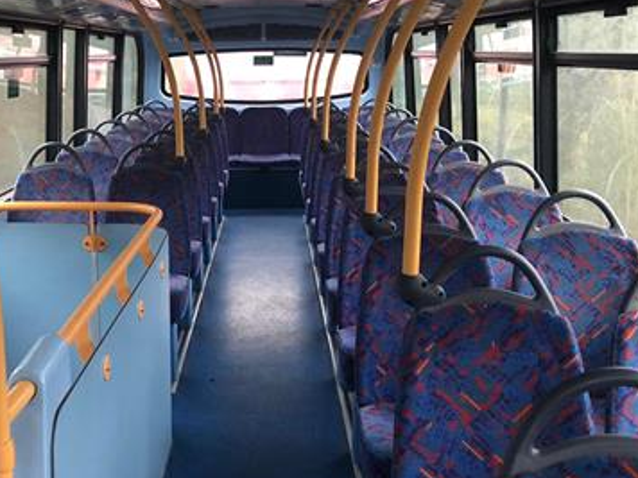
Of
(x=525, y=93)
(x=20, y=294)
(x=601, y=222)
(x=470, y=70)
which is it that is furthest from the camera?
(x=470, y=70)

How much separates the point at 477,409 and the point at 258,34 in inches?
400

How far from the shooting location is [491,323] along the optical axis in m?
2.55

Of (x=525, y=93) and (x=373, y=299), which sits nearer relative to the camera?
(x=373, y=299)

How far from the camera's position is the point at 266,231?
1050 centimetres

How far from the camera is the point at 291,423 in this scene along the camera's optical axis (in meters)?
4.99

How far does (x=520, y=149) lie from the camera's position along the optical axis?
24.4 feet

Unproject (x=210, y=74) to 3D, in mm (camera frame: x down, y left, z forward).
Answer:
(-2155, 1420, 12654)

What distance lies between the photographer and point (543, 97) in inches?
258

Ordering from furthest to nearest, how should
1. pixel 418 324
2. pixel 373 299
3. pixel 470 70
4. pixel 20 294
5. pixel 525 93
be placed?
pixel 470 70 → pixel 525 93 → pixel 20 294 → pixel 373 299 → pixel 418 324

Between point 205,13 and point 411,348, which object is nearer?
point 411,348

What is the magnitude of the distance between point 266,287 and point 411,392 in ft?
17.9

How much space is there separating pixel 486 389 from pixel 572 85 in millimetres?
4140

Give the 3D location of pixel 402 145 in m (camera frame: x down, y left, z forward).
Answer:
(-0.82, -0.73, 8.71)

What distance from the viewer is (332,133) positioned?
986cm

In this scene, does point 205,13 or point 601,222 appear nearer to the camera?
point 601,222

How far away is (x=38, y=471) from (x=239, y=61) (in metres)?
11.3

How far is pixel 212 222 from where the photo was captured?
8.54 meters

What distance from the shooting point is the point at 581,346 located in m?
4.04

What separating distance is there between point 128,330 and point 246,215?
845 centimetres

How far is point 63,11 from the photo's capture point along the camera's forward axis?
6974 mm

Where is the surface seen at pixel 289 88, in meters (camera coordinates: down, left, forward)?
(-2.03, 0.41, 13.17)

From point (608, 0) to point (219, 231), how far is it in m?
5.60
